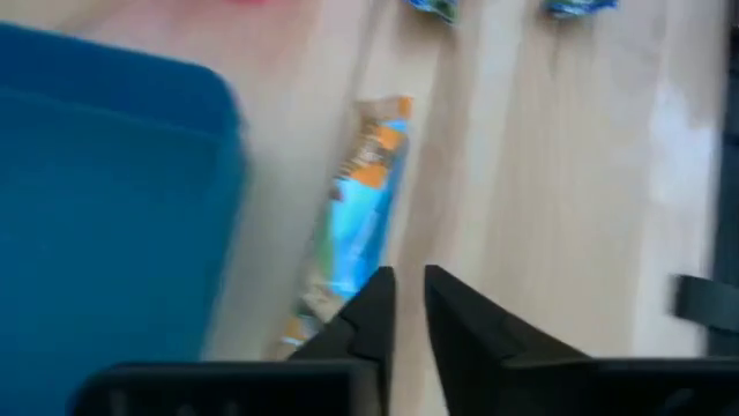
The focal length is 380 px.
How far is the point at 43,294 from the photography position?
0.19 metres

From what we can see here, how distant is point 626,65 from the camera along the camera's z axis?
0.818 ft

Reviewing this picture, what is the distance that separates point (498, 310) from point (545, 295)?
6.68 inches

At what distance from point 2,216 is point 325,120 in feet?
0.57

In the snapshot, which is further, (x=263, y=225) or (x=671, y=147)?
(x=671, y=147)

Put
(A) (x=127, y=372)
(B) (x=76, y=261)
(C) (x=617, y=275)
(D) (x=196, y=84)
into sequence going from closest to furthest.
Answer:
(A) (x=127, y=372)
(D) (x=196, y=84)
(B) (x=76, y=261)
(C) (x=617, y=275)

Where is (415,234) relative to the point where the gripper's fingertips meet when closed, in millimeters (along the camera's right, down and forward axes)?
(15, -6, 109)

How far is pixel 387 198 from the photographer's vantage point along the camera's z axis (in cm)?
20.1

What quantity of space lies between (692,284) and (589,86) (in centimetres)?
13.9

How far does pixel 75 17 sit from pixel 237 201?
0.14 m

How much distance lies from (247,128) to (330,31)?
79 millimetres

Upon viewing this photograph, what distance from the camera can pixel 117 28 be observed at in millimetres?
213

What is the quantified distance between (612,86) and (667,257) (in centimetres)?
11.6

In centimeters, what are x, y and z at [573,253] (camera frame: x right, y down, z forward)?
(12.3, 2.5, 22.7)

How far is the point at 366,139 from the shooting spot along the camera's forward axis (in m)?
0.21

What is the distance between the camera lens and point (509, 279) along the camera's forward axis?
0.22 meters

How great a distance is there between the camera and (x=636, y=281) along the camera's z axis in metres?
0.23

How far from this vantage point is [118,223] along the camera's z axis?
0.20m

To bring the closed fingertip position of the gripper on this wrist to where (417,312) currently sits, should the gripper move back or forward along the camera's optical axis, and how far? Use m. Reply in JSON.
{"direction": "forward", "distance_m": 0.104}

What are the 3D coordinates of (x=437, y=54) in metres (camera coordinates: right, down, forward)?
(0.041, -0.099, 0.235)

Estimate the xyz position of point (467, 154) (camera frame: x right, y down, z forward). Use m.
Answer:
(0.058, -0.035, 0.229)

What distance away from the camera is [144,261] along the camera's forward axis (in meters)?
0.20

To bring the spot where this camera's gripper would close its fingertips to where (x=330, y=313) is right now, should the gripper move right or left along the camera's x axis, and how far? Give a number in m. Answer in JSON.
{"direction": "left", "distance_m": 0.032}

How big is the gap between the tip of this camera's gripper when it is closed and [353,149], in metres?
0.12

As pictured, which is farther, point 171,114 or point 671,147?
point 671,147

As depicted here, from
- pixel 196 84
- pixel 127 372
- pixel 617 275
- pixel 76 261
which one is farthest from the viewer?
pixel 617 275

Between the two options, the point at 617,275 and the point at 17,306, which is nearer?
the point at 17,306
